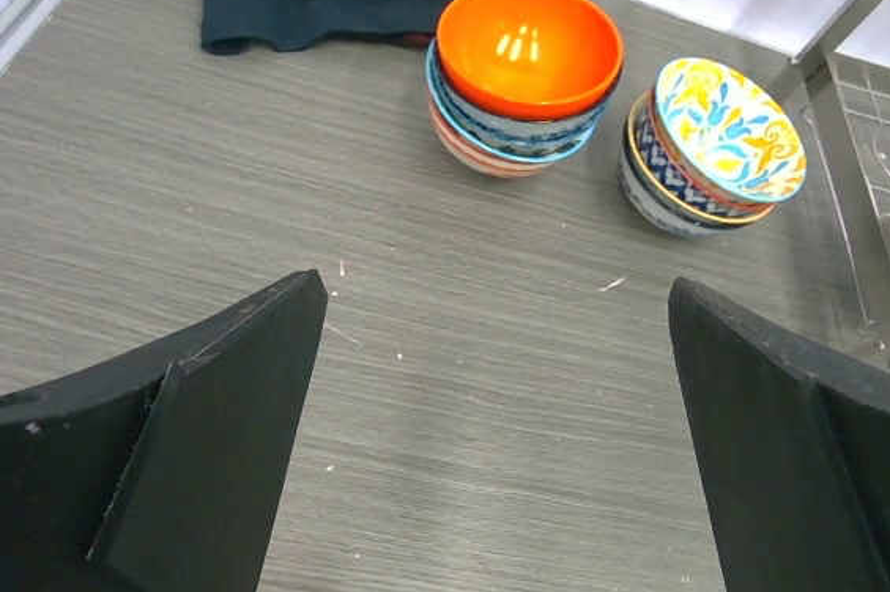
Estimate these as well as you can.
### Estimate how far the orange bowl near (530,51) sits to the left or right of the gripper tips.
That's 0.7 inches right.

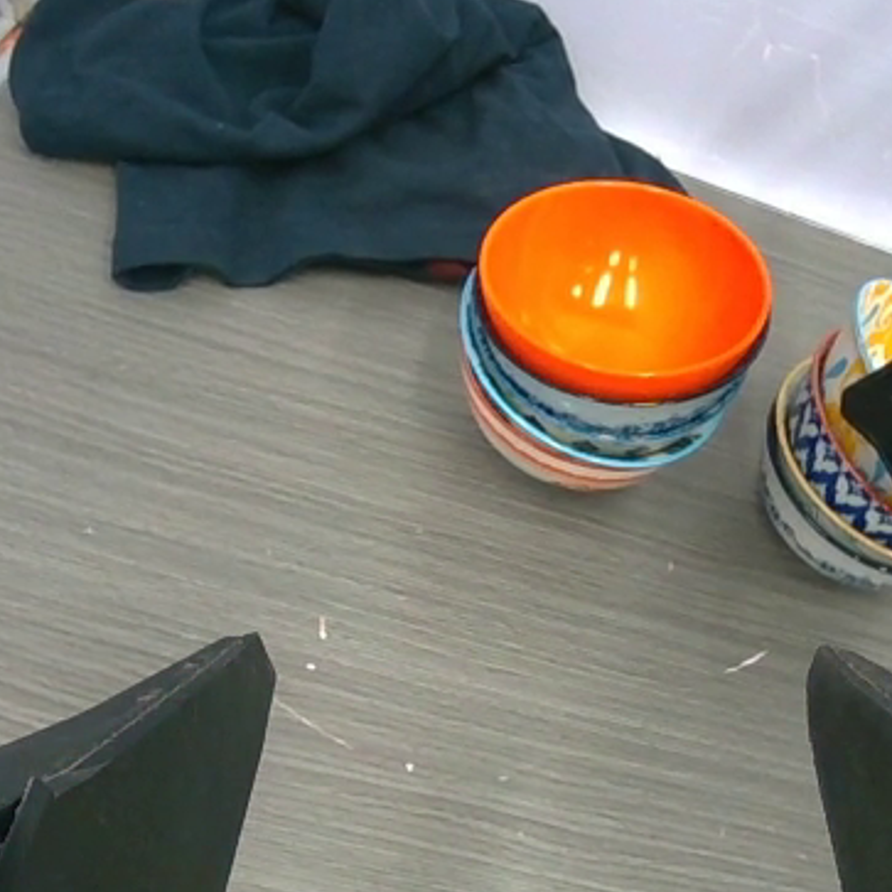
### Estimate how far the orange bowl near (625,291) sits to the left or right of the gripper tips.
That's 1.3 inches right.

